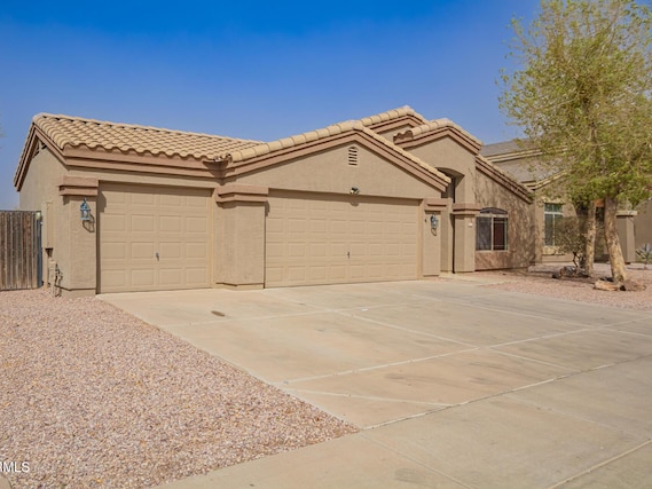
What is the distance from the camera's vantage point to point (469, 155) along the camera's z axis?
20.6 metres

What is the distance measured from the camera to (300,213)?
1483 cm

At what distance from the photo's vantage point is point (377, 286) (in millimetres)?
15282

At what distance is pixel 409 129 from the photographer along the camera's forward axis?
63.6 ft

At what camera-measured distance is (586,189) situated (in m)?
16.3

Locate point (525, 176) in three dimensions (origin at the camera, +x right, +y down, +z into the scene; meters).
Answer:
(9.86, -3.35, 27.39)

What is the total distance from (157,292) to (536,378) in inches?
357

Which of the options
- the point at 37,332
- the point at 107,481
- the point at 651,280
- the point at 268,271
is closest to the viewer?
the point at 107,481

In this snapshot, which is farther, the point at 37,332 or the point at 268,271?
the point at 268,271

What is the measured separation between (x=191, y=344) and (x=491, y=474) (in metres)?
4.81

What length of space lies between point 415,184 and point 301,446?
1352 centimetres

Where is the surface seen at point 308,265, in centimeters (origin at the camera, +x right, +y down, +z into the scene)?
(-47, 56, 1497)

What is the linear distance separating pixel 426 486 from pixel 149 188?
1078 cm

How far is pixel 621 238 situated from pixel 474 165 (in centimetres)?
1277

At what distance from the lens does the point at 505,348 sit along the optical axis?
8125 millimetres

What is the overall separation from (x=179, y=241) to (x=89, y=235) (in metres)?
2.18

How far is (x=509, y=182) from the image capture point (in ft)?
71.8

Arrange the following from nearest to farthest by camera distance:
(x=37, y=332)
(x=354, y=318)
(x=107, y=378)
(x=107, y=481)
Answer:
1. (x=107, y=481)
2. (x=107, y=378)
3. (x=37, y=332)
4. (x=354, y=318)

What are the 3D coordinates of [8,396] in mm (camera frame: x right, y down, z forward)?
(-3082, 1479, 5276)

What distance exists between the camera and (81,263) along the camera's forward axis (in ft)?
38.6

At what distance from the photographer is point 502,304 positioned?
12740 millimetres

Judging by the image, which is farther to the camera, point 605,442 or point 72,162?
point 72,162

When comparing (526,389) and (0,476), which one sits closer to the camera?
(0,476)
